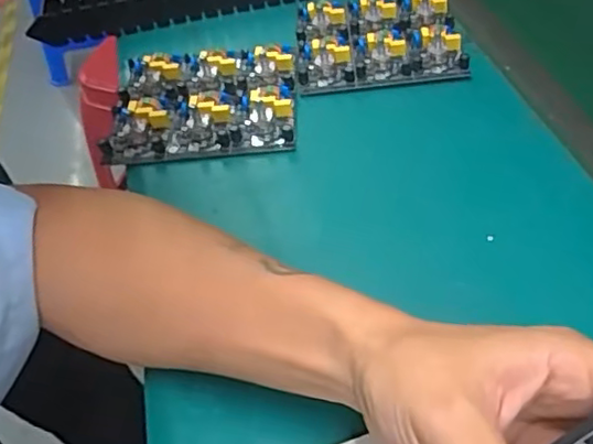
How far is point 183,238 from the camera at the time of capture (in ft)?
1.131

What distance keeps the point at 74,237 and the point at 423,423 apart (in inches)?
8.53

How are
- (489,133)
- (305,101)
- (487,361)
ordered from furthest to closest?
(305,101), (489,133), (487,361)

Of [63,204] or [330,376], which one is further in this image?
[63,204]

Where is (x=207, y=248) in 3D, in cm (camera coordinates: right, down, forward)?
(-4.3, 1.3, 33.5)

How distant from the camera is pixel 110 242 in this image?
1.169 feet

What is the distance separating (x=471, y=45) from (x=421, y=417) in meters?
0.398

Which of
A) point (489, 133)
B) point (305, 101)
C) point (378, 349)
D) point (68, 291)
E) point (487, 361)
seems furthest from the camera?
point (305, 101)

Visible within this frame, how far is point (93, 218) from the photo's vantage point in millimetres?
364

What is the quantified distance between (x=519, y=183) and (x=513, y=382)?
0.802 ft

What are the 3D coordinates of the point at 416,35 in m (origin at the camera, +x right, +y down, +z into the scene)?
(0.103, -0.161, 0.541)

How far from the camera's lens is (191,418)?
13.69 inches

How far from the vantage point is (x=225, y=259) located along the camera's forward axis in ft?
1.077

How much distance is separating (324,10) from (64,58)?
1.496 metres

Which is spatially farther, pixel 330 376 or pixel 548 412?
pixel 330 376

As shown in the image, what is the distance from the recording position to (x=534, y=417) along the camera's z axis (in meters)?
0.249

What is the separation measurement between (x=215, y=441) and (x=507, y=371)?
0.163 meters

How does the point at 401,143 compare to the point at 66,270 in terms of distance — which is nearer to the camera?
the point at 66,270

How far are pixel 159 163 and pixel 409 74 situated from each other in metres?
0.208

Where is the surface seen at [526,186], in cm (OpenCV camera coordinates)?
(16.3, -2.5, 44.4)

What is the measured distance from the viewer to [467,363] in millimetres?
238

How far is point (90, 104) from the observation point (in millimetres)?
1134

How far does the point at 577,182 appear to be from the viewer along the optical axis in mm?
429
